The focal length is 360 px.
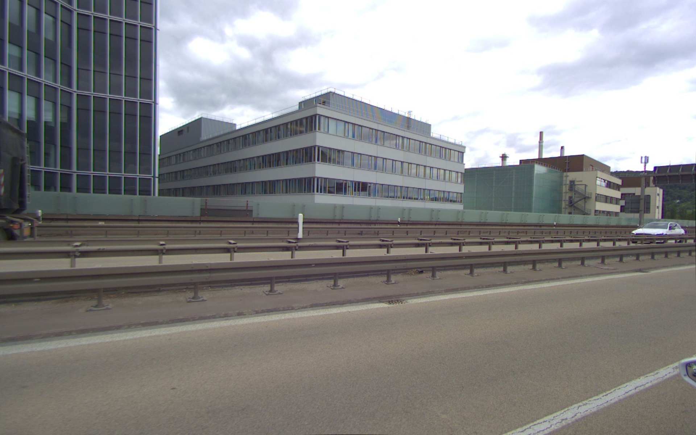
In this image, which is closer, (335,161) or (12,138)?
(12,138)

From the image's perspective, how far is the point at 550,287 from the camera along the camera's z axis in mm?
7968

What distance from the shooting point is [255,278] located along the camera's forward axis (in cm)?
713

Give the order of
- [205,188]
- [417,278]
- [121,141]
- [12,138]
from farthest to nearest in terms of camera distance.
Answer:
[205,188], [121,141], [12,138], [417,278]

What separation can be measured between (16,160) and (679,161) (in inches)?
2548

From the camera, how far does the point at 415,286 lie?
7.41 metres

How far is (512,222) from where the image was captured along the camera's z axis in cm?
3485

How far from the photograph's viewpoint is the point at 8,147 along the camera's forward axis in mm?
9940

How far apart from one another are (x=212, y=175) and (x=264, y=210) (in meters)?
47.9

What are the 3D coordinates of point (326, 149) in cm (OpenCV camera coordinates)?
(-302, -848, 4485)

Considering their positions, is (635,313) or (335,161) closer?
(635,313)

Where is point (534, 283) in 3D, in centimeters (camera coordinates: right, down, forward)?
(438, 145, 850)

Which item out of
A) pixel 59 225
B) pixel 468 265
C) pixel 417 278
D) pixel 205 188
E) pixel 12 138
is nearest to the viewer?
pixel 417 278

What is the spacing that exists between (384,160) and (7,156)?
45570 millimetres

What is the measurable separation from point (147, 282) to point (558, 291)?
7.90 meters

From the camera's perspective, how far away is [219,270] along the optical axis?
5841 mm

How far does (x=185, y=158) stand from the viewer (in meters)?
75.4

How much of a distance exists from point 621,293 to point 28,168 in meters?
15.4

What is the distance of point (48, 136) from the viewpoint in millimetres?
10443

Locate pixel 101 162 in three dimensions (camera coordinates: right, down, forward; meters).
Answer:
(-28.20, -6.24, 40.45)

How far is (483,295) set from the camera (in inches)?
279

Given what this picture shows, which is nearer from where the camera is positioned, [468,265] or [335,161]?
[468,265]

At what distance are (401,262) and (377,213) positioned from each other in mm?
18954
